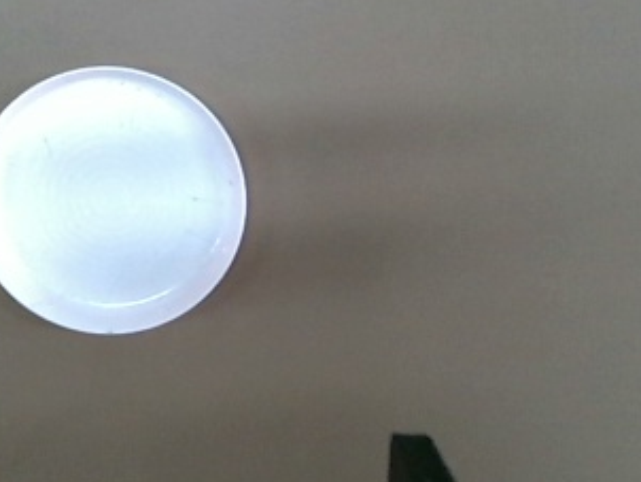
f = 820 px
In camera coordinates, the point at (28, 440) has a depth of 23.5 inches.
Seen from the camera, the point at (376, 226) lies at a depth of 23.4 inches.
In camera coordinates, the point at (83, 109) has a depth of 20.9 inches.
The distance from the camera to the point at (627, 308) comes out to 25.3 inches.
